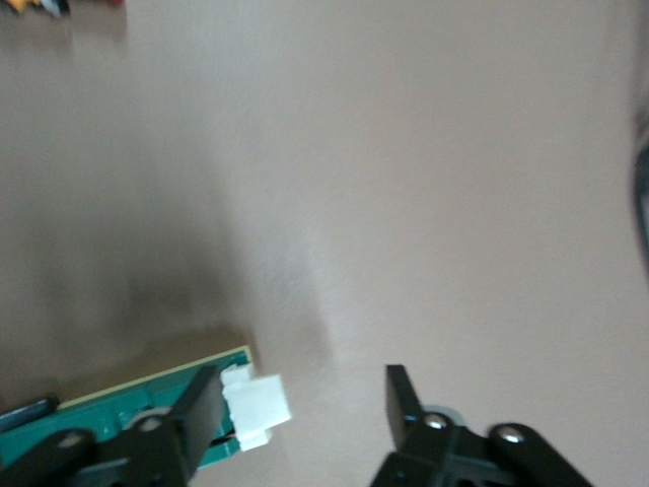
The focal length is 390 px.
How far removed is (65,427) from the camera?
0.19 m

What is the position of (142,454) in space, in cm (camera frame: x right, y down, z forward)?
(-4.8, 5.4, 10.1)

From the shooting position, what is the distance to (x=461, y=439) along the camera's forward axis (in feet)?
0.37

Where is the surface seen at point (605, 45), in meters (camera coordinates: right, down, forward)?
(0.223, -0.160, 0.311)

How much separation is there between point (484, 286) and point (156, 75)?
252mm

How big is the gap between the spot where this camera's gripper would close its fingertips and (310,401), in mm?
85

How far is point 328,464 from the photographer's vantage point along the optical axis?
24.0 cm

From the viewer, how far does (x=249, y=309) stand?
0.24 meters

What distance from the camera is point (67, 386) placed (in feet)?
0.70

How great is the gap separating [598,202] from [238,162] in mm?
269

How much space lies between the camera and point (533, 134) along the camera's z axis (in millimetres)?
290

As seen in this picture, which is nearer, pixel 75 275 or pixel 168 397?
pixel 168 397

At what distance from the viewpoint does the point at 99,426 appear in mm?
189

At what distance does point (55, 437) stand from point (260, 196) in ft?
0.54

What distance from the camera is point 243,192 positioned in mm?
242

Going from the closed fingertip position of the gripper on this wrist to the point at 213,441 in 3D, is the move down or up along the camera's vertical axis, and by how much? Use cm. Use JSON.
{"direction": "down", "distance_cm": 3.5}

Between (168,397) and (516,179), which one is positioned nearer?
(168,397)

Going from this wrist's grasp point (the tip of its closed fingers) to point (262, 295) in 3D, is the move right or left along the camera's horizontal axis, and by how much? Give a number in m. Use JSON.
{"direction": "left", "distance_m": 0.029}

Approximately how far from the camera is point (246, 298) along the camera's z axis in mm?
237

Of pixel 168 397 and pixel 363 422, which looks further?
pixel 363 422

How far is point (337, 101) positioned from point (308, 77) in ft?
0.08

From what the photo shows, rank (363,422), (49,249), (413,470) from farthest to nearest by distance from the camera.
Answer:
(363,422) > (49,249) > (413,470)

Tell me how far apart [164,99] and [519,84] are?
25.0 centimetres

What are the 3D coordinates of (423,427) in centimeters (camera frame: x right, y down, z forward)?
(2.7, 5.1, 11.0)

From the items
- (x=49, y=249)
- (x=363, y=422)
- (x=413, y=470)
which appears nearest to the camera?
(x=413, y=470)

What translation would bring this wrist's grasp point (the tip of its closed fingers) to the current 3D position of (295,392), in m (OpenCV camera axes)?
(-0.008, 0.030, 0.075)

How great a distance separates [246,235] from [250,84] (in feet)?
0.32
